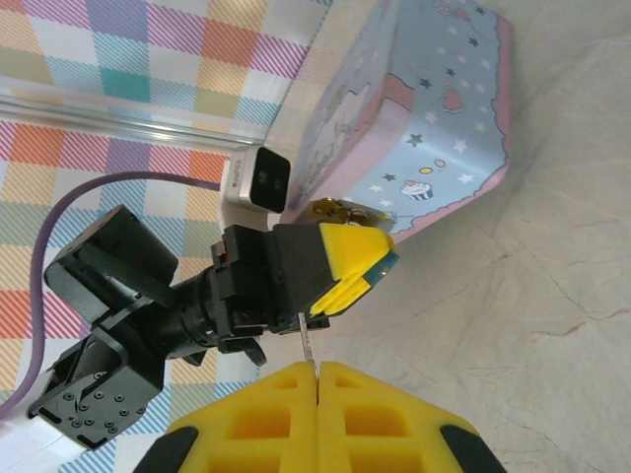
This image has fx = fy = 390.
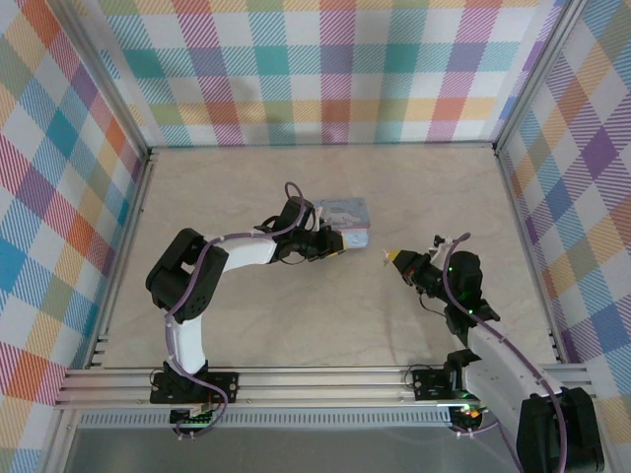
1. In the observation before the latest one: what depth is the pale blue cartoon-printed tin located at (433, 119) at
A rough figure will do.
0.18m.
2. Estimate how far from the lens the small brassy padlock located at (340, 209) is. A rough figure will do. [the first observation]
0.24m.
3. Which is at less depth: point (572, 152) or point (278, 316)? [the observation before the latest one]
Point (572, 152).
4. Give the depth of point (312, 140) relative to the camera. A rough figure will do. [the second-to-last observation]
0.29m.
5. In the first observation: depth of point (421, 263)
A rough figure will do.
0.30m.
